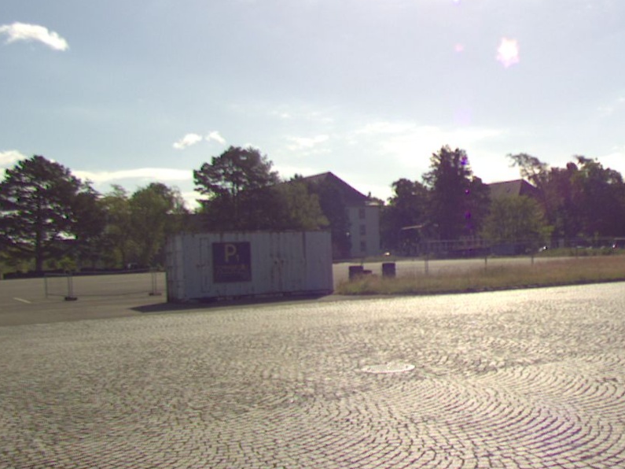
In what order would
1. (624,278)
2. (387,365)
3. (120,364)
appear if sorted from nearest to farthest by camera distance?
(387,365) < (120,364) < (624,278)

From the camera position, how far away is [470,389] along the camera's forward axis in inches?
337

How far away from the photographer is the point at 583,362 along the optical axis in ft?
32.2

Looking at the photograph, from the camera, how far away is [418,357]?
11.5 m

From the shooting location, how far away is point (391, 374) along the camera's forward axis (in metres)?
10.1

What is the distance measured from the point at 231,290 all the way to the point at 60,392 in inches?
800

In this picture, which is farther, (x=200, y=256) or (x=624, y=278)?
(x=624, y=278)

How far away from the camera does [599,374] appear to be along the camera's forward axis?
8761 millimetres

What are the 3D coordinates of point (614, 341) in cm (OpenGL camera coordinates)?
(488, -168, -1205)

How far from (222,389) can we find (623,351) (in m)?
5.67

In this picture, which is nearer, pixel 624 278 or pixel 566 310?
pixel 566 310

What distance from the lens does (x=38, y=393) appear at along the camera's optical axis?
1054cm

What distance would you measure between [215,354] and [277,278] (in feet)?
58.4

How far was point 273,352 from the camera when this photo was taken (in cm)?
1352

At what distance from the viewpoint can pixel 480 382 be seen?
906cm

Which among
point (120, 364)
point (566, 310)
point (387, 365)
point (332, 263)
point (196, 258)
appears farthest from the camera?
point (332, 263)

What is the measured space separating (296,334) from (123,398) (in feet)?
24.4

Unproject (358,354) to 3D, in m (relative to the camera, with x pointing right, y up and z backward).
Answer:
(0.75, -1.86, -12.56)

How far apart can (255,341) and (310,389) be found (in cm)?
650

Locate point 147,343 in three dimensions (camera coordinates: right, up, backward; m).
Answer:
(-3.23, -2.14, -16.64)

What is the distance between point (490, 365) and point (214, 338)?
7750 millimetres

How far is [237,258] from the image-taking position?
31.0m

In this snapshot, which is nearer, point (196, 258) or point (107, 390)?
point (107, 390)
